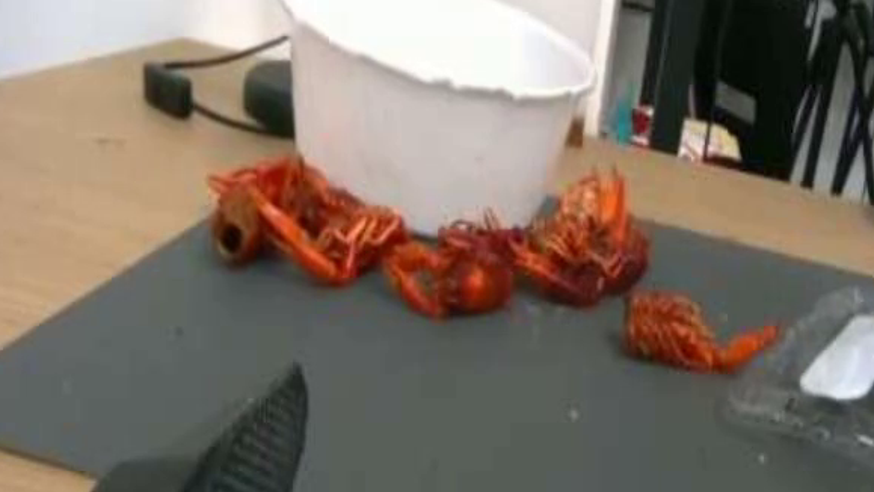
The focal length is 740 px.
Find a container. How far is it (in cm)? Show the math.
Position in the image: (438, 95)
Edges: (292, 49), (558, 157)
Span in the image = sqrt((558 - 292)**2 + (157 - 49)**2) = 287 px
Physical span ~ 17.9 cm
Distance = focal length * physical span / span in the image = 740 * 17.9 / 287 = 46.2 cm
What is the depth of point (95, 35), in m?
0.866
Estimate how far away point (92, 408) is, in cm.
29.7
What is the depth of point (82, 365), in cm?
31.8
